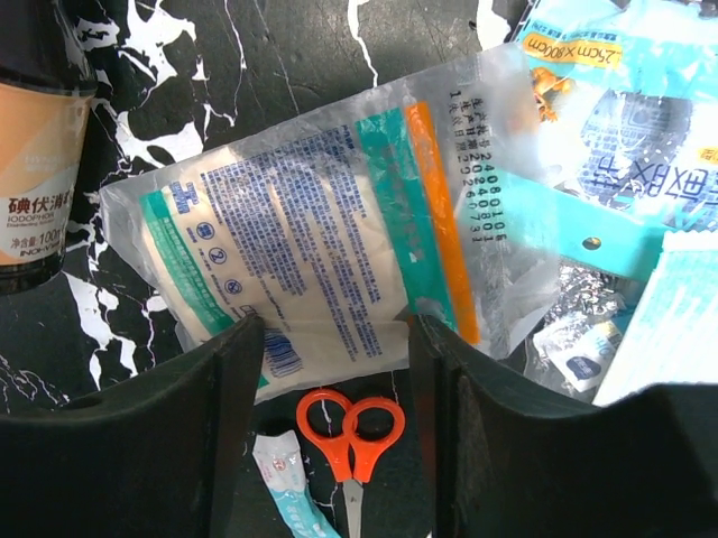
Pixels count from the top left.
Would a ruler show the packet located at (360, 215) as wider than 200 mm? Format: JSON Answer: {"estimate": false}
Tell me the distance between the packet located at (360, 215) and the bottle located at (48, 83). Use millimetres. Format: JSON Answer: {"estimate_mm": 82}
